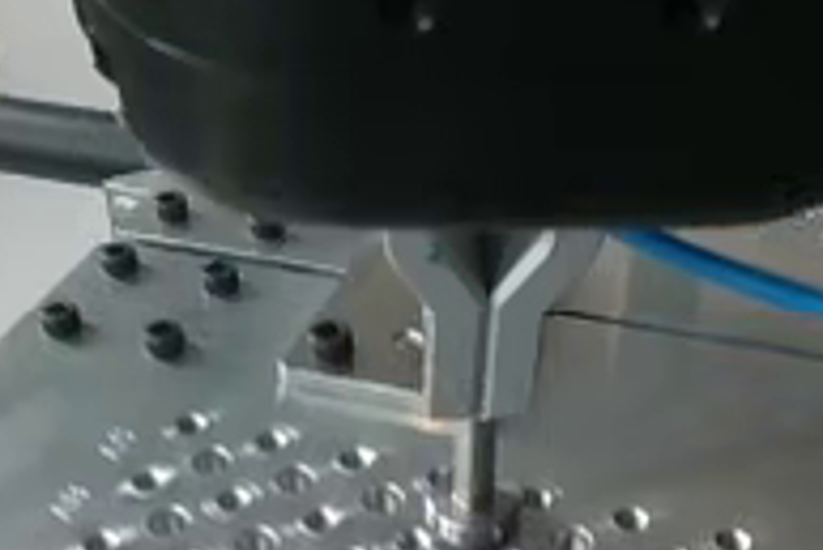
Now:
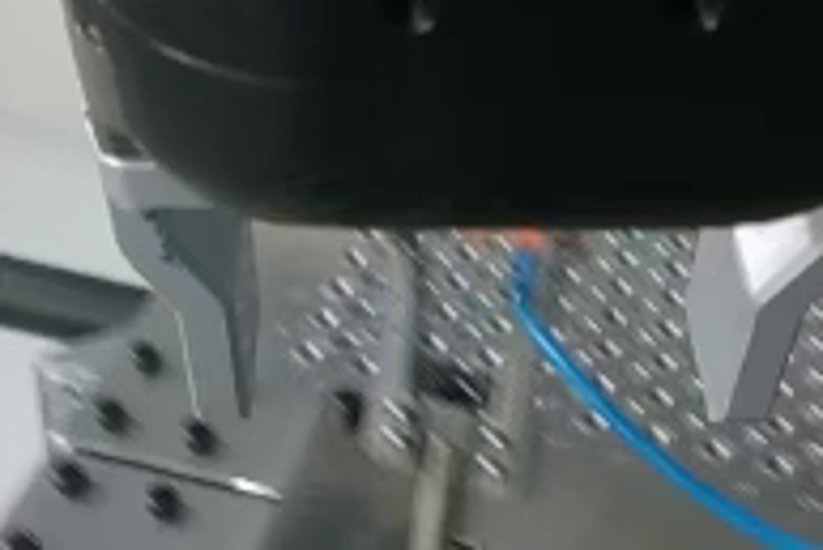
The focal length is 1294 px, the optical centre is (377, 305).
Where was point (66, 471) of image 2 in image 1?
[115, 251]
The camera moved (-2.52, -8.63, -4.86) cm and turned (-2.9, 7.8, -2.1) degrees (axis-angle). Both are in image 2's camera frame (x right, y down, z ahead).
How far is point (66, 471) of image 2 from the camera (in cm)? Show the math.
In image 1: (115, 251)
Lens distortion: small
With the camera's turn undone = (115, 251) rotated by (2.9, -7.8, 2.1) degrees = (-73, 168)
Shift in y = 168 − 471 = -303 px
Pixels from centre = 168 − 305 = -137 px
Depth = (focal length × move down − pixels from centre × move ahead) / shift = (1294 × (-8.63) − (-137) × (-4.86)) / (-303) = (-11167.22 − 665.82) / (-303) = -11833.04 / (-303) = 39.1 cm
